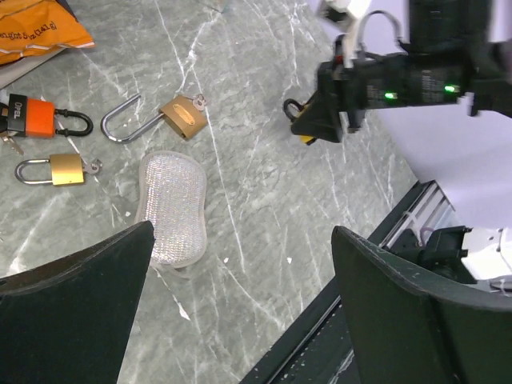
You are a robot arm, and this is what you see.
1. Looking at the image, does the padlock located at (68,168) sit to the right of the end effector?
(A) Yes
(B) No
B
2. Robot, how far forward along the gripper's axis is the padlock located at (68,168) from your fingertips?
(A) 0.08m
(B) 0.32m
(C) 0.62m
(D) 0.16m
D
